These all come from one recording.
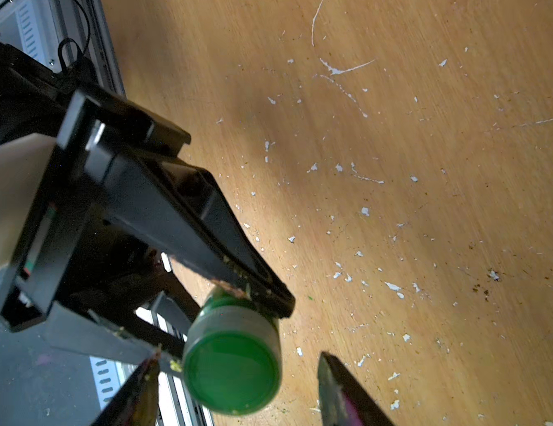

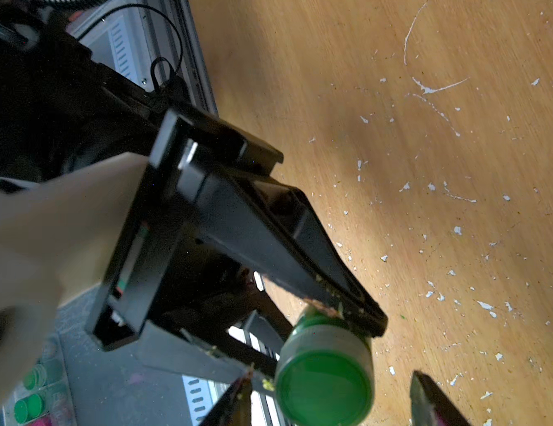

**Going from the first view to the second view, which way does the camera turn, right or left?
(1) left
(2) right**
(1)

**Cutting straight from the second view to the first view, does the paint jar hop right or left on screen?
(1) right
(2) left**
(2)

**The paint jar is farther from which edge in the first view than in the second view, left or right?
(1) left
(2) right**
(2)

